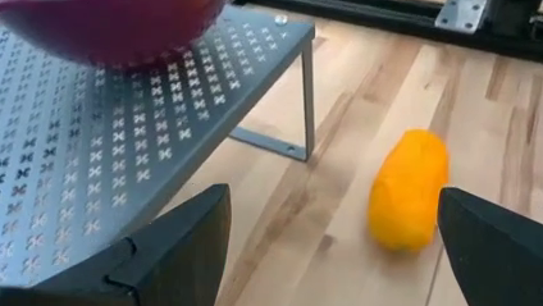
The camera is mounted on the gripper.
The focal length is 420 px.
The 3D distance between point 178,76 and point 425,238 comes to 7.8 inches.
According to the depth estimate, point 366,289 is 11.5 inches from the camera.
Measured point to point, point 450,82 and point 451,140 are 3.8 inches apart.
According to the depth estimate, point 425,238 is 11.2 inches from the camera.
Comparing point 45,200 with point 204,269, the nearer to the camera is point 204,269.
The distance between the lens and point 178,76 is 10.2 inches.
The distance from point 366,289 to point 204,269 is 9.1 inches.
